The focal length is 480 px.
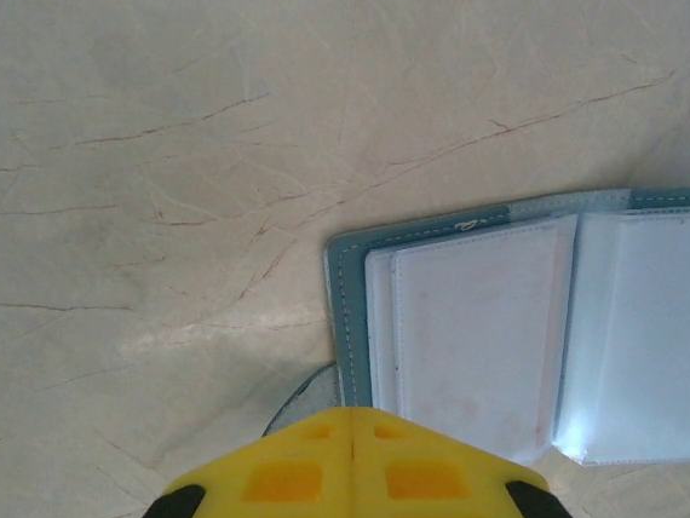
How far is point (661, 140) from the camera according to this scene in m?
0.156

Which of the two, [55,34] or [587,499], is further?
[587,499]

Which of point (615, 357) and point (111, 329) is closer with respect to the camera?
point (111, 329)

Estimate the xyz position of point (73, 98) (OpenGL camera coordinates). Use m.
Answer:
(-0.059, 0.035, -0.102)

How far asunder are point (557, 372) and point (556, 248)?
0.045 m

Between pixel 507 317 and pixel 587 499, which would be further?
pixel 587 499

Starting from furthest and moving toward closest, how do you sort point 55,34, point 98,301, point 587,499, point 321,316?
point 587,499 → point 321,316 → point 98,301 → point 55,34

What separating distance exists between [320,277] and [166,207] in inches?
1.76

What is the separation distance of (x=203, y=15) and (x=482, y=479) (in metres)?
0.105

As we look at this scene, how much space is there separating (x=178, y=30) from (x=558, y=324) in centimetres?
13.6

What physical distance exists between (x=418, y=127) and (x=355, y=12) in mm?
33

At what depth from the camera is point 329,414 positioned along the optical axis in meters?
0.086

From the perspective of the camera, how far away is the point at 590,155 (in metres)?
0.149

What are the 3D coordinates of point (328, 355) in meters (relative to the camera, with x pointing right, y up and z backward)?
(-0.005, -0.029, -0.145)

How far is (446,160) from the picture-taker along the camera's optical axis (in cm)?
13.4

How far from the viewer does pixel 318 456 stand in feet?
0.236

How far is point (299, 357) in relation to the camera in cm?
14.2

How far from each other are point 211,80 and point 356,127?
0.122 ft

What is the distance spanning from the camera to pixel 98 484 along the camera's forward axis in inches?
5.36

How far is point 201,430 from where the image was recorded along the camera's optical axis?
0.140 m

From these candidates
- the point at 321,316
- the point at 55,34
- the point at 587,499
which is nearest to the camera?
the point at 55,34

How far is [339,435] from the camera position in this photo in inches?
3.07

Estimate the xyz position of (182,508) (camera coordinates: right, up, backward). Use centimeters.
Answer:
(-2.0, -3.1, -6.0)
